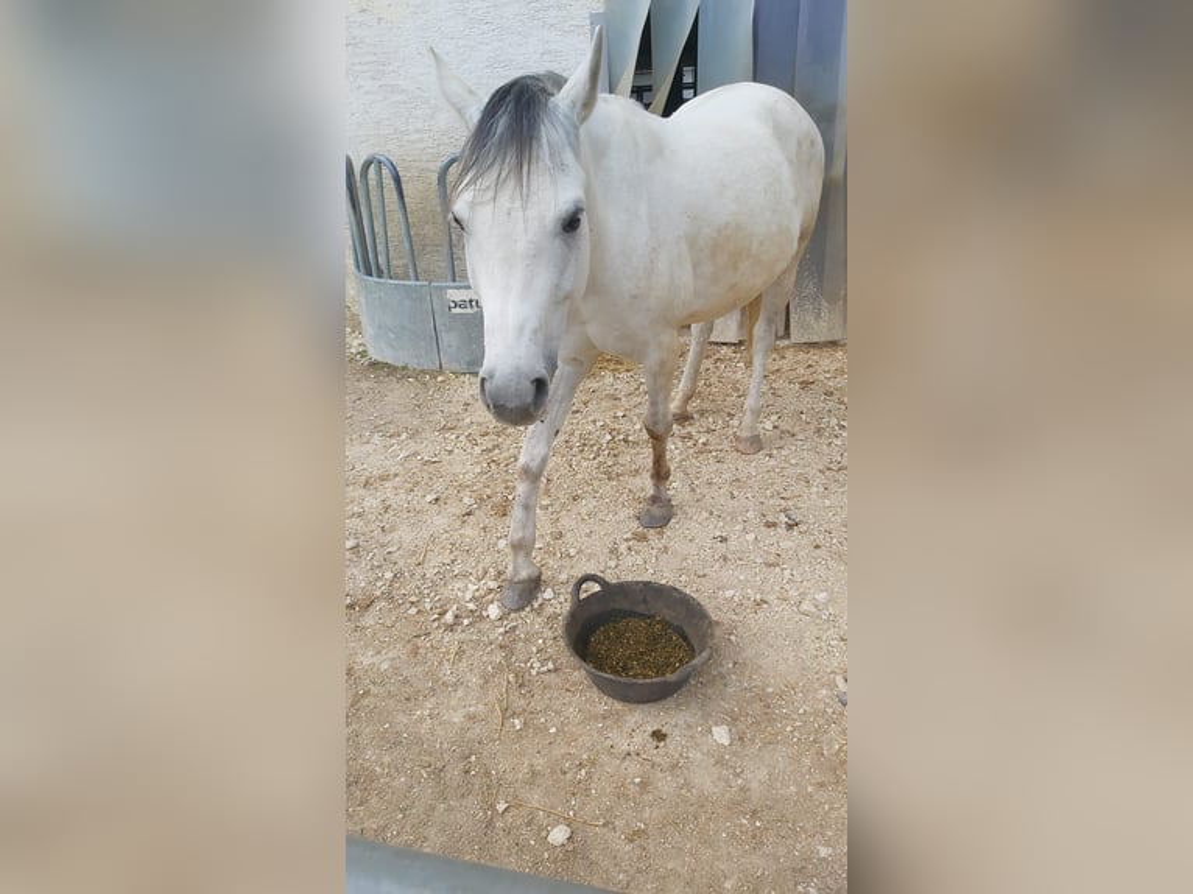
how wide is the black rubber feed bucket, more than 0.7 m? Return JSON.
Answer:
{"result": false}
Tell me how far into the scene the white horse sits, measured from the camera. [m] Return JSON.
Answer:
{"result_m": 1.95}
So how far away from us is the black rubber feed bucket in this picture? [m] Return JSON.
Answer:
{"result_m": 2.09}
